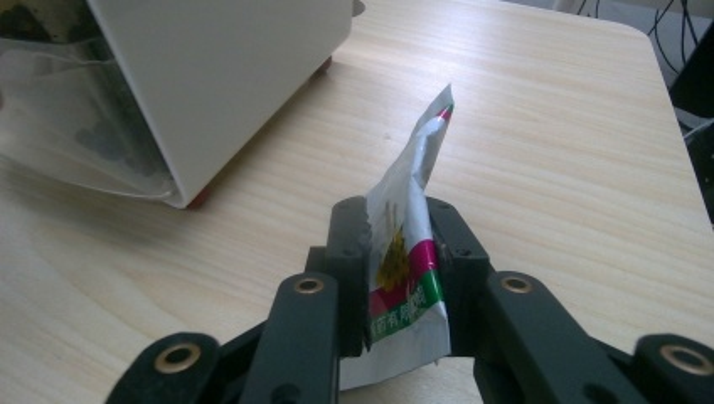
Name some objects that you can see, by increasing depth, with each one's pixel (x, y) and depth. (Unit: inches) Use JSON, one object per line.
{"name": "clear plastic container", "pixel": [68, 111], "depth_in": 4.6}
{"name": "white box", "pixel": [206, 76], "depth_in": 4.8}

